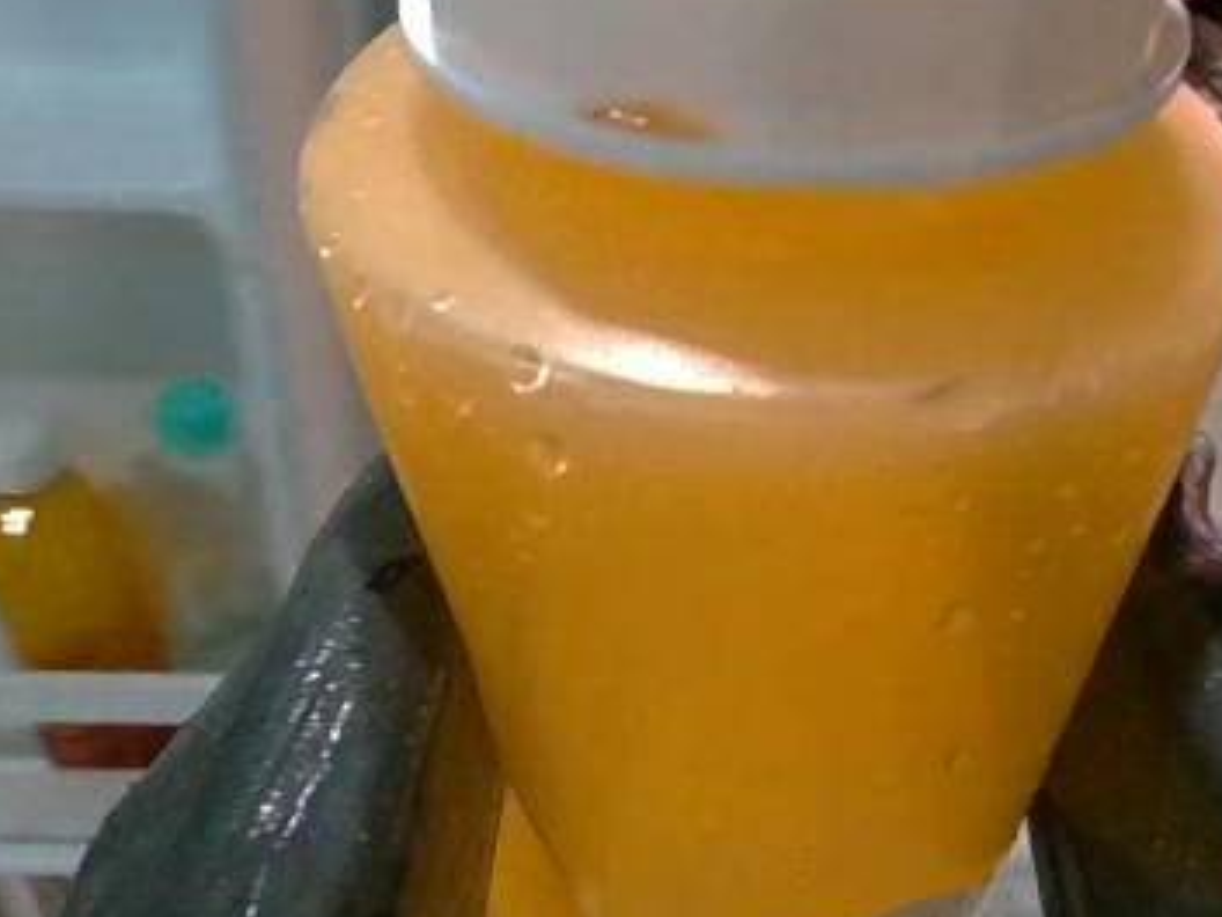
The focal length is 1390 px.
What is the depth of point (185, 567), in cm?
57.4
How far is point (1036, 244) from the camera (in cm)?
6.0
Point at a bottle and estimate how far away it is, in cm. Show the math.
Location: (782, 227)
Opposite edges: (412, 503), (1205, 388)
Size in pixels = √((1205 - 412)² + (503 - 388)²) = 801 px
Physical size ≈ 3.7 cm
Depth = focal length · physical size / size in pixels = 1390 · 3.7 / 801 = 6.4 cm
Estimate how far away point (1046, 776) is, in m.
0.084
